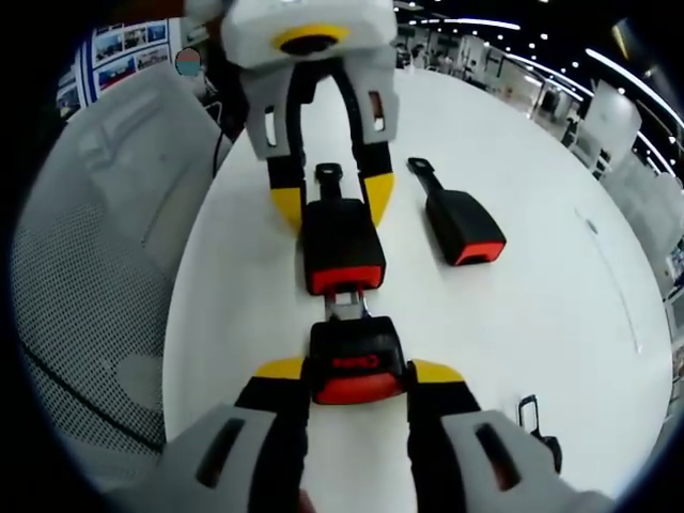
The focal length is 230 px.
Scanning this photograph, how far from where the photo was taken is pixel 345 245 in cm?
14.1

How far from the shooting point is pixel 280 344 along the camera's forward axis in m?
0.130

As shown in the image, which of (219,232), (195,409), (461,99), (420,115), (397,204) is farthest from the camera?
(461,99)

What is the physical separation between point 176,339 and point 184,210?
15.5 centimetres

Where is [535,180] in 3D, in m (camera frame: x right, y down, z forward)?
(0.327, -0.143, 0.279)

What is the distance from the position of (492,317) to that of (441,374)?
8.9 centimetres

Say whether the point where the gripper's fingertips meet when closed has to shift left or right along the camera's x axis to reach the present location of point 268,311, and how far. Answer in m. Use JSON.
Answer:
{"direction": "left", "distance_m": 0.058}

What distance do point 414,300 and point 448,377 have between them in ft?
0.238

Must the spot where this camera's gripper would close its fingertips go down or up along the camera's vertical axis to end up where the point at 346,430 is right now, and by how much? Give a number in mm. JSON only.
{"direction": "down", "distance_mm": 34}

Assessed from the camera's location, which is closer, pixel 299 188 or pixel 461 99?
pixel 299 188

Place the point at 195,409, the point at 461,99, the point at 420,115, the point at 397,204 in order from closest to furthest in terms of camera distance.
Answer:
the point at 195,409 < the point at 397,204 < the point at 420,115 < the point at 461,99

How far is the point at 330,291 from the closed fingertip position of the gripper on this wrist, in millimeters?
49

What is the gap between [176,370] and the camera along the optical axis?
10.9 cm

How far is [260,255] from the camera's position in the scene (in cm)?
16.5

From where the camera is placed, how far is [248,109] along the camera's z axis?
10.3 centimetres

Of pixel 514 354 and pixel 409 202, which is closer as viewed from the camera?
pixel 514 354

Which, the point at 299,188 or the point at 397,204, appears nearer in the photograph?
the point at 299,188

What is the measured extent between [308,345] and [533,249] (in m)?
0.239

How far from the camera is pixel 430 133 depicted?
31.6cm

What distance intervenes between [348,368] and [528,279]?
0.182m

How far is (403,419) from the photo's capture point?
4.18 inches

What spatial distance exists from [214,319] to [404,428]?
143mm

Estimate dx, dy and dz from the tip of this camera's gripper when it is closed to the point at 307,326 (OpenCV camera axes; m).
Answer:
(-0.031, -0.020, 0.012)

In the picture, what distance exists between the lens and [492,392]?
0.112 meters

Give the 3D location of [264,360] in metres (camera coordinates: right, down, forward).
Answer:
(-0.053, 0.061, 0.123)

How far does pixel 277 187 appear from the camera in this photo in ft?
0.460

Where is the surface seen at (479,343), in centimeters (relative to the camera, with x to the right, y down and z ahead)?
(9.0, 5.8, 13.2)
